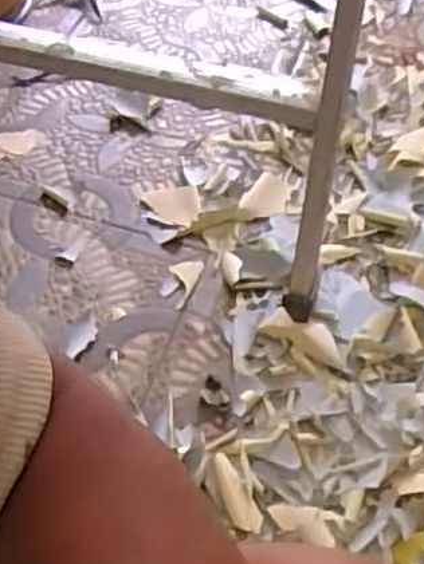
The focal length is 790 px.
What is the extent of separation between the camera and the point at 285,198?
43.69 inches

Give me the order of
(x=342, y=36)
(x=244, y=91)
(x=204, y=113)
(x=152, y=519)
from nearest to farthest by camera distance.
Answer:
(x=152, y=519)
(x=342, y=36)
(x=244, y=91)
(x=204, y=113)

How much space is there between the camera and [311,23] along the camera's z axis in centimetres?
140.8

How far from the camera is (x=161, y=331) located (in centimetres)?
95.6

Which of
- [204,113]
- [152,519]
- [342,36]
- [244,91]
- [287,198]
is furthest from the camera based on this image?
[204,113]

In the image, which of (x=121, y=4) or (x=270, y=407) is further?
(x=121, y=4)

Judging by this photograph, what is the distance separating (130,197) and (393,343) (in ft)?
1.34

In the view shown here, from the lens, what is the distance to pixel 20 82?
4.164ft

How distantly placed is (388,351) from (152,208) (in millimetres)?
369

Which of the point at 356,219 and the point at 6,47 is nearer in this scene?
the point at 6,47

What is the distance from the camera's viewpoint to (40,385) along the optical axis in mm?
334

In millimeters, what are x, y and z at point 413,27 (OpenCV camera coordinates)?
(355, -453, 1441)

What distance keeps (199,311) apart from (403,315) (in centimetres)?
24.3

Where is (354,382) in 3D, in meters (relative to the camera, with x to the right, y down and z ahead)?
(0.161, 0.114, 0.924)

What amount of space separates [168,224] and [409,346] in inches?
13.80

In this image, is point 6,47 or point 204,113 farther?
point 204,113

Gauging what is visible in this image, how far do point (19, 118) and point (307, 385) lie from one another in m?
0.64

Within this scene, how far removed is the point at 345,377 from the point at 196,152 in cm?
42.9

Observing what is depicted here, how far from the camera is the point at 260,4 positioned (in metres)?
1.48

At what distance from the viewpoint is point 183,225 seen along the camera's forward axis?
1.07 meters

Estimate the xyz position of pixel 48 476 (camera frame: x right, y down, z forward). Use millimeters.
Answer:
(-65, 77, 310)

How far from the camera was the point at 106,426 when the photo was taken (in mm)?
331

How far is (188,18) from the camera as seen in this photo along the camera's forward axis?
1.43 m
